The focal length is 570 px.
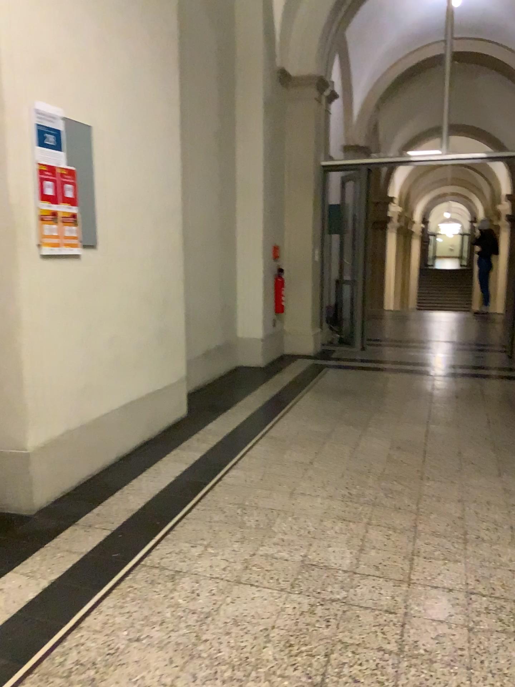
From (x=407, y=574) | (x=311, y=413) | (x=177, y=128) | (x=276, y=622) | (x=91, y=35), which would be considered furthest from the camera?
(x=311, y=413)

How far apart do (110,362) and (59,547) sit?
1143 mm

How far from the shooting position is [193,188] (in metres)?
4.32

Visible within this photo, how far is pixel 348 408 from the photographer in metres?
4.32

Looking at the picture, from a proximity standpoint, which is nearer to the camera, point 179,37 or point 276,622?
point 276,622

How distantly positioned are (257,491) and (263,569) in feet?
2.36

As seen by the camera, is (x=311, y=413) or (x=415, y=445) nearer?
(x=415, y=445)

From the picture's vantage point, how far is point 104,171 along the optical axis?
3018 mm

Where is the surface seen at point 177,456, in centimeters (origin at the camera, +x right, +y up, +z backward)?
(-47, -71, -335)

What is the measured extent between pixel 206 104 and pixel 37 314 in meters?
3.07

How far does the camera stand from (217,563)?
7.22 ft

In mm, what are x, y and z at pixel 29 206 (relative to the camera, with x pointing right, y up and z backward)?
(-1008, 574, -2514)

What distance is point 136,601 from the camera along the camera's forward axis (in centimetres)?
196

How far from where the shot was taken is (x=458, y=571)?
2154mm

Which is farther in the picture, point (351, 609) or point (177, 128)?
point (177, 128)

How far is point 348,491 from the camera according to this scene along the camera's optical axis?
287 cm

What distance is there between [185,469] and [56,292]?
1195 mm

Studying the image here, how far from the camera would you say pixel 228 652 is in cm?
172

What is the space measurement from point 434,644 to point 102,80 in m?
2.93

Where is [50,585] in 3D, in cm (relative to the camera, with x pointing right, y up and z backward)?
(-74, -90, -204)

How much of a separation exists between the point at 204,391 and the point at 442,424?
1.95m

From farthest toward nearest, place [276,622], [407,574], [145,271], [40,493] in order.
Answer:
[145,271] > [40,493] > [407,574] > [276,622]

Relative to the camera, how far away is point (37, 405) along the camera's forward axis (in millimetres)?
2648
